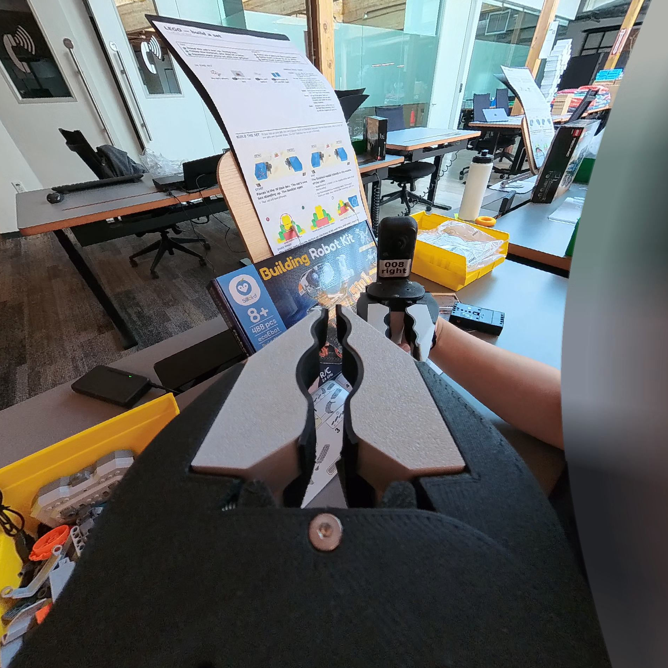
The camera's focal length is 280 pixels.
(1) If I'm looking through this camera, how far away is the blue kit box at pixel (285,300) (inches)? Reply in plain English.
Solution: About 17.6 inches.
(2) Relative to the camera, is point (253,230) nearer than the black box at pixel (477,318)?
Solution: Yes
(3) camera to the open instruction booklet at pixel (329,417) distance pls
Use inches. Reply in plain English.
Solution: About 17.7 inches.
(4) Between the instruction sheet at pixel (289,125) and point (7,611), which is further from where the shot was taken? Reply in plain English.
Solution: The instruction sheet at pixel (289,125) lies farther out.
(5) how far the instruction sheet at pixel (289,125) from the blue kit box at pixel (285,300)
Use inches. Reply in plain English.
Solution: Roughly 12.9 inches.
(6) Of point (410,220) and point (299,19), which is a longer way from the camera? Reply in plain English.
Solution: Point (299,19) is farther.
